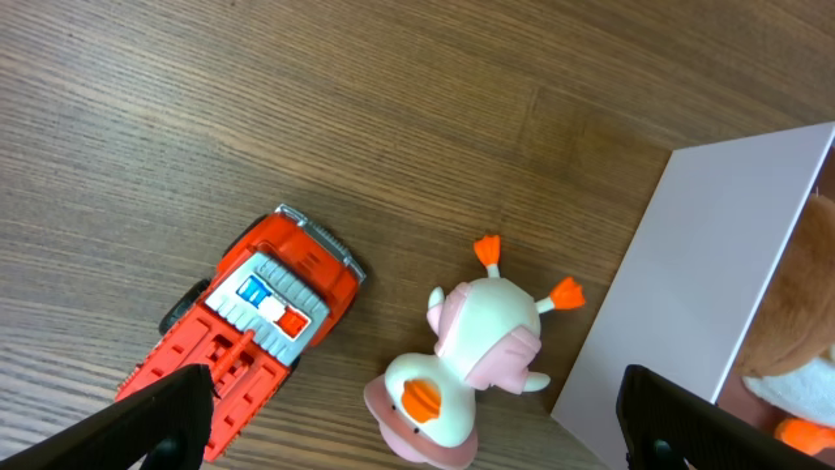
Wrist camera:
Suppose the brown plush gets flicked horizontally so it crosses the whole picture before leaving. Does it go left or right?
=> left
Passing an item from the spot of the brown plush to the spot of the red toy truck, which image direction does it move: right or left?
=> left
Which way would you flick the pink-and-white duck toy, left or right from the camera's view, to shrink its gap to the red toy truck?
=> left
